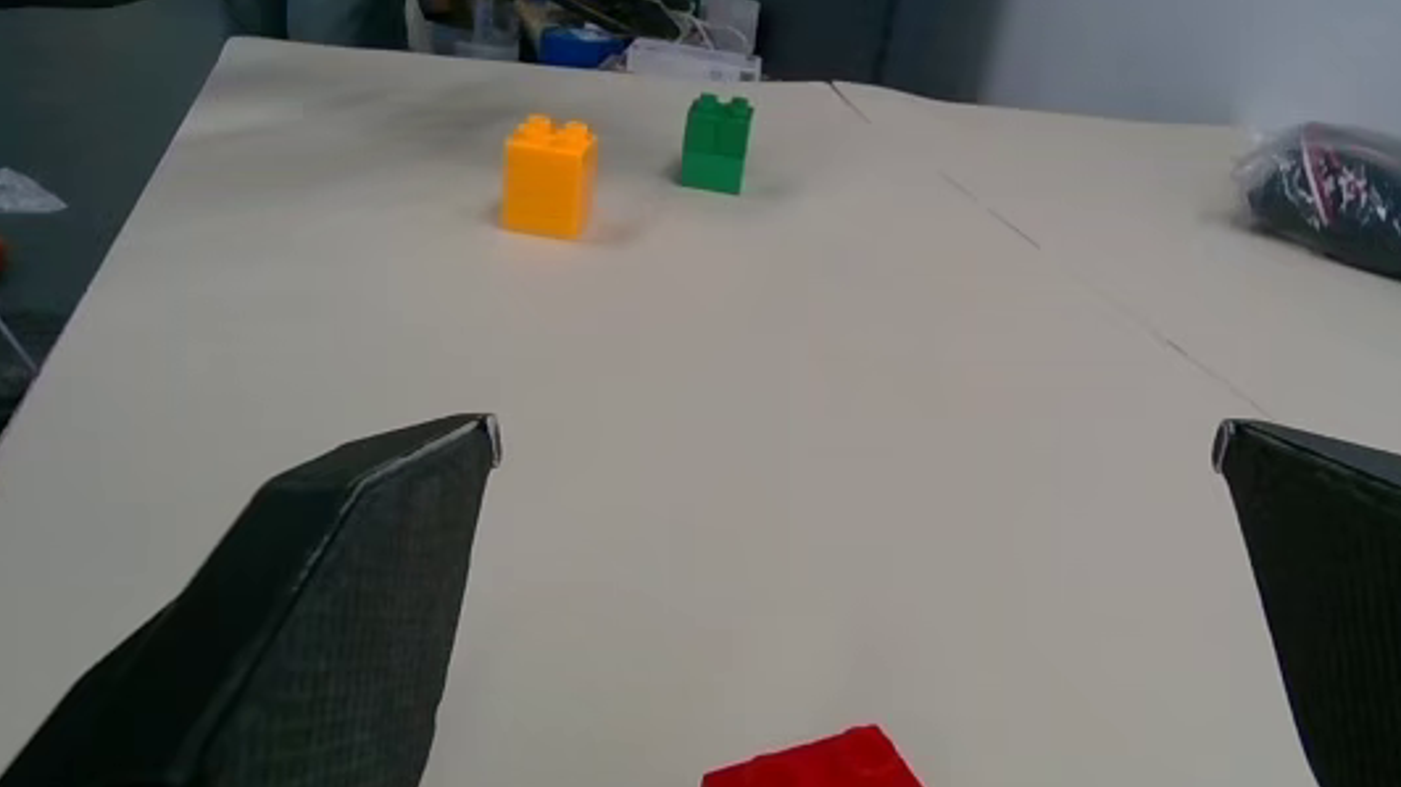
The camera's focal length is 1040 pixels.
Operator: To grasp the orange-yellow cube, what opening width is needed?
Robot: I'd put it at 3.3 cm.
